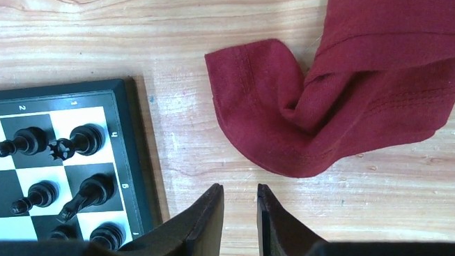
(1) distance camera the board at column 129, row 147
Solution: 17.4 cm
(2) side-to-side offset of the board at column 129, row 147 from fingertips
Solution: 6.5 cm left
